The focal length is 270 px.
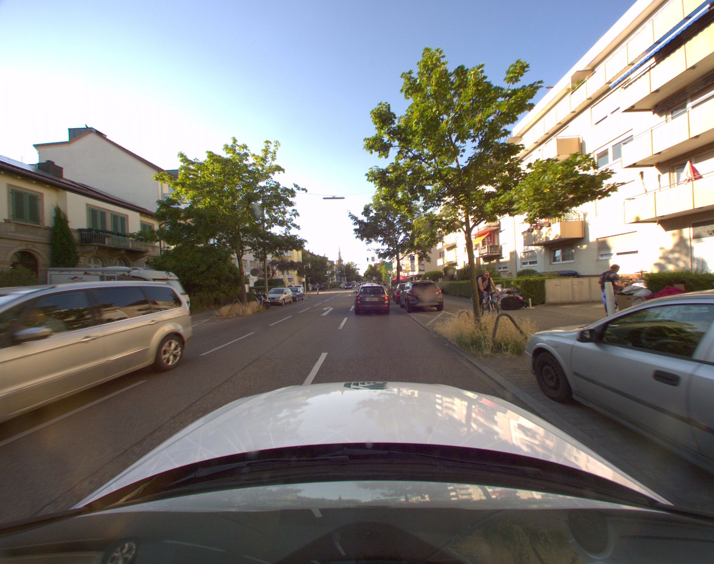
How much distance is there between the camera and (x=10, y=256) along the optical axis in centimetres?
1390

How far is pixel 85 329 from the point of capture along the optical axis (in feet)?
11.8

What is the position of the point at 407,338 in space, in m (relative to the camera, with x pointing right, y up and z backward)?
(1.24, -1.56, -7.23)

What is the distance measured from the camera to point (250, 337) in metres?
7.98

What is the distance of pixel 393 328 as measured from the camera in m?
8.72

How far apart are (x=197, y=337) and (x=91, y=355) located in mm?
2277

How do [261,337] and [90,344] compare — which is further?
[261,337]

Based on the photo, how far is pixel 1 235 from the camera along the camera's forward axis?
13.6 meters

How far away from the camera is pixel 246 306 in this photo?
16454 millimetres

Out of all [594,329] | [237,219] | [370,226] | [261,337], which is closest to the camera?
[594,329]

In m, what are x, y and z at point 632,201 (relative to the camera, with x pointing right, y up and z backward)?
(12.91, 3.70, -12.77)

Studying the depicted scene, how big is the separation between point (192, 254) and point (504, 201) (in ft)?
45.7

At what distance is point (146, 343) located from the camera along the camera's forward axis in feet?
14.9

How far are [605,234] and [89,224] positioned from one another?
106ft

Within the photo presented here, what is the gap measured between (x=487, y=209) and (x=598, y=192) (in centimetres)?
256

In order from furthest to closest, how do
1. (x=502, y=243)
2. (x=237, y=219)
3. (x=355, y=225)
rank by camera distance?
(x=502, y=243)
(x=355, y=225)
(x=237, y=219)

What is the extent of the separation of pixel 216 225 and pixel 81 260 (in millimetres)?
12313

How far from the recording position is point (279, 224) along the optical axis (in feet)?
60.1

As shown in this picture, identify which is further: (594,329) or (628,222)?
(628,222)

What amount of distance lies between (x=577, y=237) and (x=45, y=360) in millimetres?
23920

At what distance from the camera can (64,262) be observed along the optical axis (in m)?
15.6

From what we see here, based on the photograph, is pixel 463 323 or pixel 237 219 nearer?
pixel 463 323

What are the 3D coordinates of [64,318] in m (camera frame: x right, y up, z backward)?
(-3.84, -0.49, -3.45)
